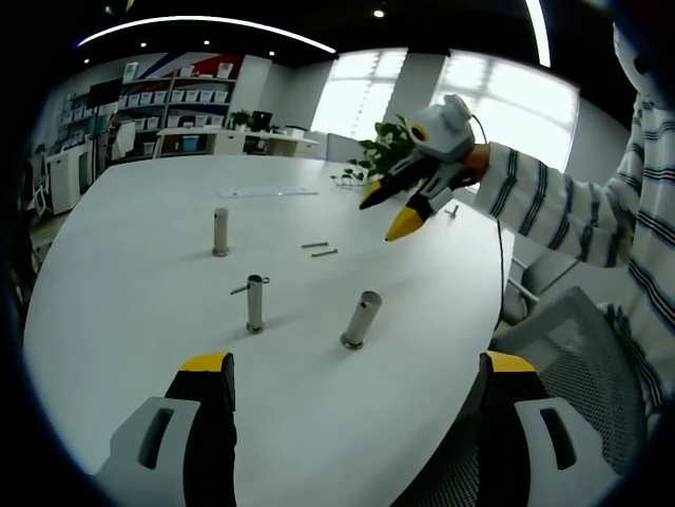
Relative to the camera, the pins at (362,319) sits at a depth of 201 mm.
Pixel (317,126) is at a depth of 3614 mm.
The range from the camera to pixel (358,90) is 2895 mm.
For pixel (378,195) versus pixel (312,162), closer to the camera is pixel (378,195).
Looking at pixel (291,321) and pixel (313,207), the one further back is pixel (313,207).
